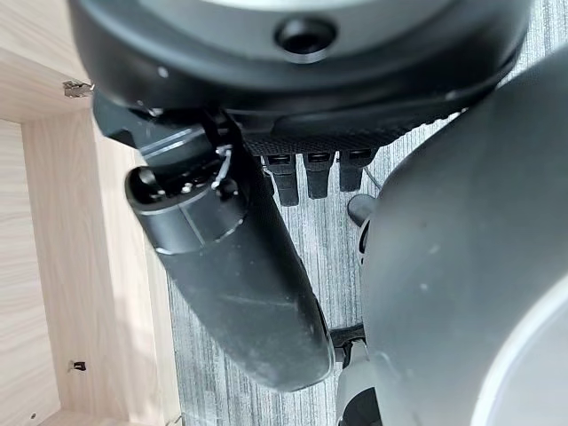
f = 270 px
Q: How far into the scene is pixel (69, 124), counting from the camera?
(A) 7.7 cm (B) 26.3 cm (C) 48.4 cm (D) 14.3 cm
A: C
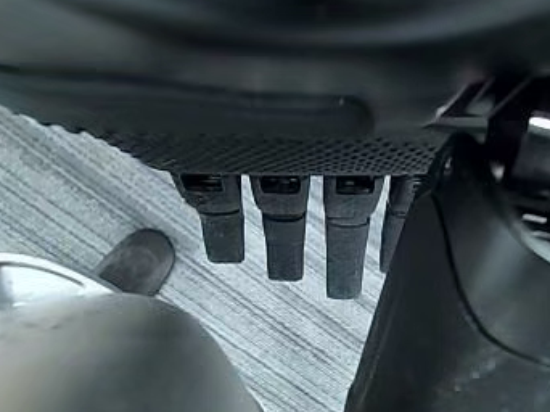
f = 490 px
Q: How far into the scene is pixel (139, 259), counting from the camera?
(A) 36.7 cm (B) 54.4 cm (C) 80.5 cm
A: B
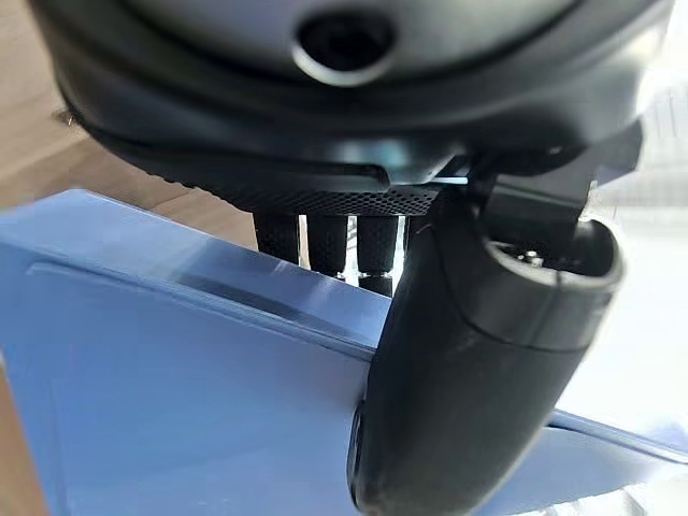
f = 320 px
Q: How far into the scene is pixel (36, 442), counting from the camera?
(A) 11.4 cm (B) 22.7 cm
A: A
